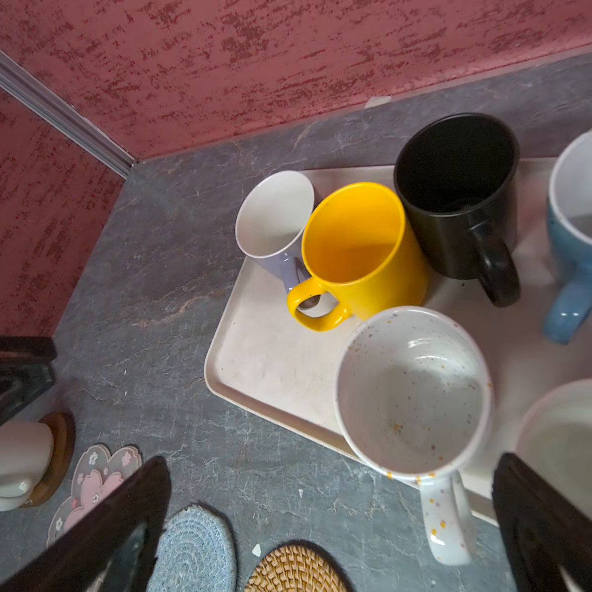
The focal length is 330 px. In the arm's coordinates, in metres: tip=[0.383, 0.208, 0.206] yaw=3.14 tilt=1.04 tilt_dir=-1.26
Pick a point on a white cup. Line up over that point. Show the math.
White cup: pixel (413, 377)
Where the gripper would land: (410, 477)
Error right in the picture: about -0.010 m
Error up in the picture: about 0.068 m
Picture right, in the arm's axes = (cos(yaw), sin(yaw)) = (cos(3.14), sin(3.14)) = (-1.000, 0.002)
Picture up, in the arm's axes = (-sin(yaw), cos(yaw)) = (-0.002, -1.000)
Move = error right * picture right + error up * picture up = -0.010 * (-1.000, 0.002) + 0.068 * (-0.002, -1.000) = (0.010, -0.068) m
Goal = tip + move = (0.383, 0.208) + (0.010, -0.068) = (0.393, 0.140) m
Length of the move = sqrt(0.010^2 + (-0.068)^2) = 0.069 m
Lined up before the move (within 0.02 m)? 0.069 >= 0.02, so no
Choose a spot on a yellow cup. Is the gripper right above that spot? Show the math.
Yellow cup: pixel (383, 282)
Where the gripper would land: (410, 477)
Error right in the picture: about -0.006 m
Error up in the picture: about 0.112 m
Picture right, in the arm's axes = (cos(yaw), sin(yaw)) = (cos(3.14), sin(3.14)) = (-1.000, 0.002)
Picture up, in the arm's axes = (-sin(yaw), cos(yaw)) = (-0.002, -1.000)
Move = error right * picture right + error up * picture up = -0.006 * (-1.000, 0.002) + 0.112 * (-0.002, -1.000) = (0.006, -0.112) m
Goal = tip + move = (0.383, 0.208) + (0.006, -0.112) = (0.389, 0.096) m
Length of the move = sqrt(0.006^2 + (-0.112)^2) = 0.112 m
Lined up (within 0.02 m)? 0.112 >= 0.02, so no
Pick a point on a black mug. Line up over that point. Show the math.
Black mug: pixel (456, 165)
Where the gripper would land: (410, 477)
Error right in the picture: about 0.057 m
Error up in the picture: about 0.204 m
Picture right, in the arm's axes = (cos(yaw), sin(yaw)) = (cos(3.14), sin(3.14)) = (-1.000, 0.002)
Picture up, in the arm's axes = (-sin(yaw), cos(yaw)) = (-0.002, -1.000)
Move = error right * picture right + error up * picture up = 0.057 * (-1.000, 0.002) + 0.204 * (-0.002, -1.000) = (-0.057, -0.204) m
Goal = tip + move = (0.383, 0.208) + (-0.057, -0.204) = (0.326, 0.004) m
Length of the move = sqrt((-0.057)^2 + (-0.204)^2) = 0.212 m
Lined up before the move (within 0.02 m)? 0.212 >= 0.02, so no
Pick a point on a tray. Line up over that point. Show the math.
Tray: pixel (271, 362)
Where the gripper would land: (410, 477)
Error right in the picture: about -0.157 m
Error up in the picture: about 0.101 m
Picture right, in the arm's axes = (cos(yaw), sin(yaw)) = (cos(3.14), sin(3.14)) = (-1.000, 0.002)
Picture up, in the arm's axes = (-sin(yaw), cos(yaw)) = (-0.002, -1.000)
Move = error right * picture right + error up * picture up = -0.157 * (-1.000, 0.002) + 0.101 * (-0.002, -1.000) = (0.157, -0.101) m
Goal = tip + move = (0.383, 0.208) + (0.157, -0.101) = (0.540, 0.107) m
Length of the move = sqrt(0.157^2 + (-0.101)^2) = 0.187 m
Lined up before the move (within 0.02 m)? 0.187 >= 0.02, so no
